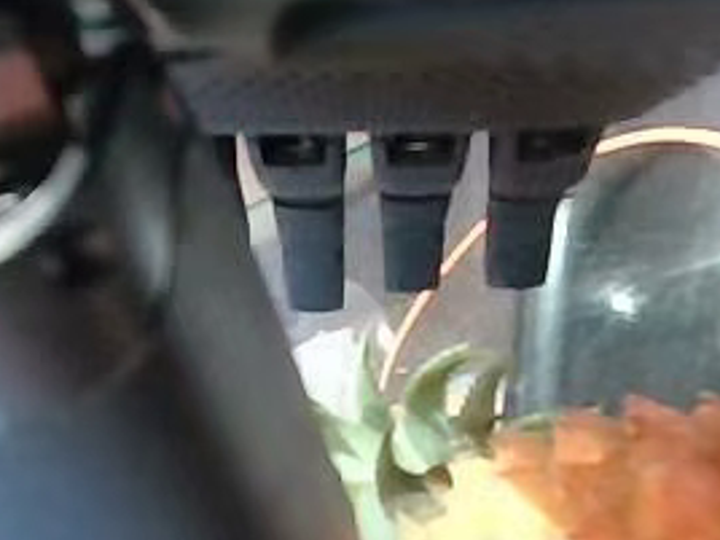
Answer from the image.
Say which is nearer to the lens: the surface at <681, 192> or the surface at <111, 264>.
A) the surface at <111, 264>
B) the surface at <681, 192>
A)
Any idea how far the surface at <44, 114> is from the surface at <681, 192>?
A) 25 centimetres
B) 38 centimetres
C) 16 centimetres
A)
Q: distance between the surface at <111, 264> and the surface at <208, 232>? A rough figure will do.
1 centimetre.
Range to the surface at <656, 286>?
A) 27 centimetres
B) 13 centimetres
A)
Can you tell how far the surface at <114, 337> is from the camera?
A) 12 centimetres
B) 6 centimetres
B)
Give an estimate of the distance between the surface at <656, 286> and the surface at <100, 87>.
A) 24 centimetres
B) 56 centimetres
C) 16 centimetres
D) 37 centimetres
A)
